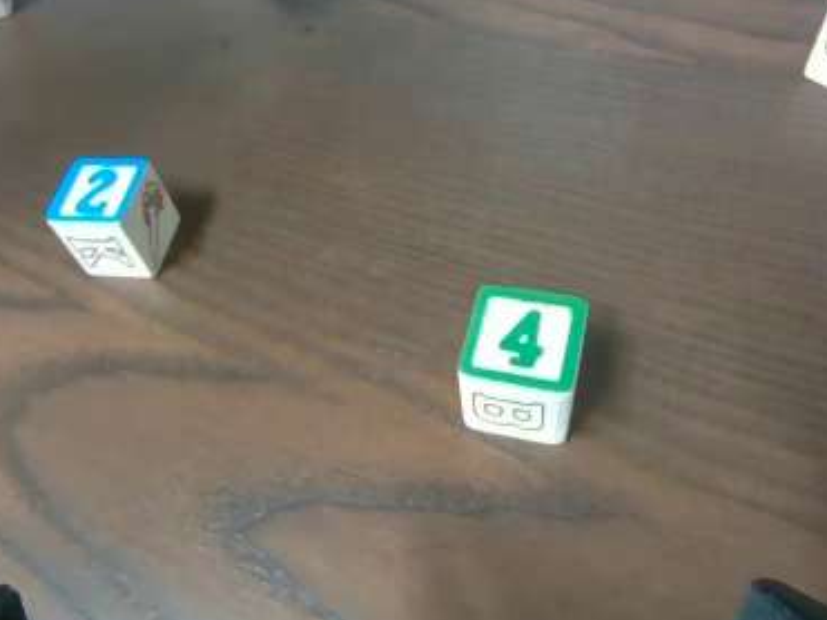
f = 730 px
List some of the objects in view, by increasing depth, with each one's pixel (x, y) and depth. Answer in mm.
- white block: [522, 346], 187 mm
- white block: [117, 217], 235 mm

